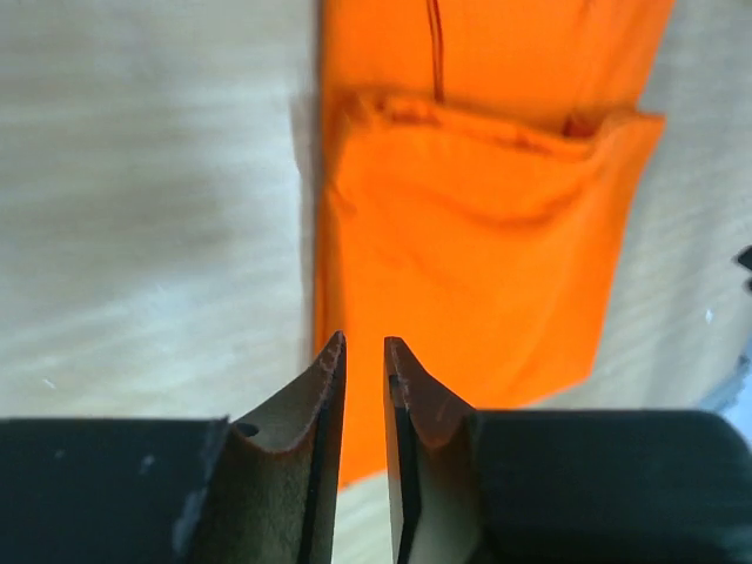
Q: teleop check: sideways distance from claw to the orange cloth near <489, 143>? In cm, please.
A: 5.4 centimeters right
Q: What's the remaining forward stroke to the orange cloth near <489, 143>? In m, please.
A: 0.097 meters
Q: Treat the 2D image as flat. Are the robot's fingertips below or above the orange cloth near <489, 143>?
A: below
